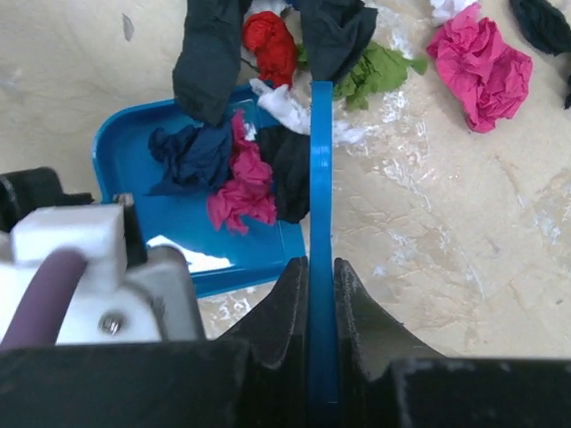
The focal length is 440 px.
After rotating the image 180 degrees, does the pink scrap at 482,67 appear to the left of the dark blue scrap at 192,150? yes
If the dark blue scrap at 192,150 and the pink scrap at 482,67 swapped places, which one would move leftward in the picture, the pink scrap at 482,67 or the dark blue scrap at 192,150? the pink scrap
